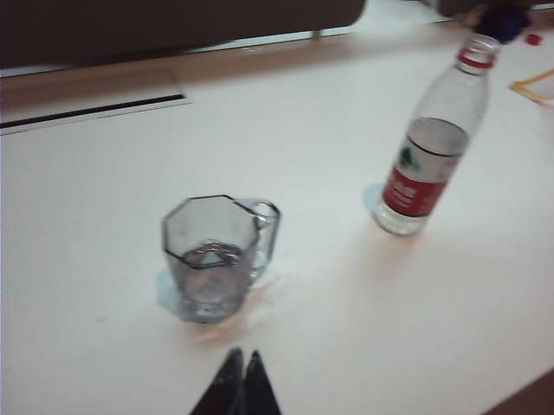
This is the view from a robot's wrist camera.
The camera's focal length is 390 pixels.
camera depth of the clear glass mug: 39 cm.
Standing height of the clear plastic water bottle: 22 cm.
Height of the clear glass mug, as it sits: 10 cm.
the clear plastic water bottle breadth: 6 cm.
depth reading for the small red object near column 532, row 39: 92 cm.
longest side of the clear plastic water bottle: 23 cm.
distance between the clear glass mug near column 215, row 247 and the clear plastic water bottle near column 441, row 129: 24 cm.
